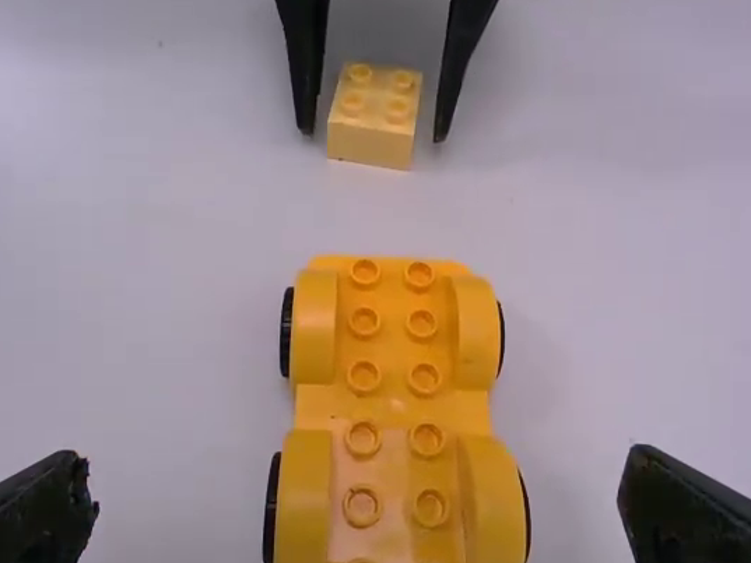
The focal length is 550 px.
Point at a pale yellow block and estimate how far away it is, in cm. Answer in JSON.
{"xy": [372, 116], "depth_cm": 20.2}
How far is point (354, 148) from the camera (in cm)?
20.8
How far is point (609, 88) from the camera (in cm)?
24.6
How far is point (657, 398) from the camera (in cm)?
17.0
